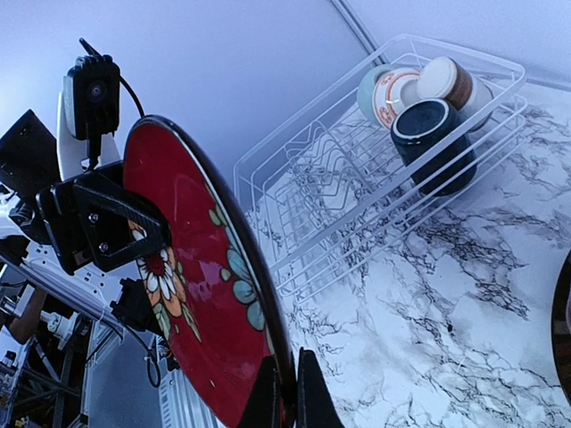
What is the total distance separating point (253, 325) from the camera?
117 millimetres

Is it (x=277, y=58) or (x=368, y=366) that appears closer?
(x=368, y=366)

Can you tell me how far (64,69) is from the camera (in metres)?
0.498

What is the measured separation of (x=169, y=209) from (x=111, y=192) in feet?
0.162

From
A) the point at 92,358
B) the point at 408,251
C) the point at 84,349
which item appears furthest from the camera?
the point at 84,349

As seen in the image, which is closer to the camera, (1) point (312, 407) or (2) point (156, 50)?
(1) point (312, 407)

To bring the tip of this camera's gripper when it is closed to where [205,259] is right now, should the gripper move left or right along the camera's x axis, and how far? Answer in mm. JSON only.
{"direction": "left", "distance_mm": 35}

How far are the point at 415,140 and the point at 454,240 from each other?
12.6cm

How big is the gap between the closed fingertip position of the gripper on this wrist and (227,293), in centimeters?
4.5

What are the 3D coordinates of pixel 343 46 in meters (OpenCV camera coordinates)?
(0.160, -0.409, 0.679)

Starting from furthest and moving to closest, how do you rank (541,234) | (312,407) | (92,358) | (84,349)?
(84,349)
(92,358)
(541,234)
(312,407)

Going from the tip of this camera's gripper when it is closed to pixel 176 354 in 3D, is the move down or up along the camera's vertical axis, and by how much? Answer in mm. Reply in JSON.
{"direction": "down", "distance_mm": 46}

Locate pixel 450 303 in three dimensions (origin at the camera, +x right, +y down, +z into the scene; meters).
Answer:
(0.178, 0.095, 0.276)

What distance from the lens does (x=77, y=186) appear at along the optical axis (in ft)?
0.537

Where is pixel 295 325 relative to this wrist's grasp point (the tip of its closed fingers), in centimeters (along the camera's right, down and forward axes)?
(2.1, 10.4, 30.5)

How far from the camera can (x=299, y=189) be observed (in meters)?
0.602

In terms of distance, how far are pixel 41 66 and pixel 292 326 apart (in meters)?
0.713

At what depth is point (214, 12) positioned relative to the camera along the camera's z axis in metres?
0.563

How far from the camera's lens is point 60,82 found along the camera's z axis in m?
0.506

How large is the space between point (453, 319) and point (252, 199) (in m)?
0.524

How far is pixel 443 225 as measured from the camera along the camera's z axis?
0.337 meters

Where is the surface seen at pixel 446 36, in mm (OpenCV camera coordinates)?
(318, -332, 457)

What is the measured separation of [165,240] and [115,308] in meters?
0.424

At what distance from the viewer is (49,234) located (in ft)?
0.572

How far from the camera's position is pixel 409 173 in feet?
0.901

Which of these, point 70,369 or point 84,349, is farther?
point 70,369

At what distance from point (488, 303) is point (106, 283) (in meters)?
0.559
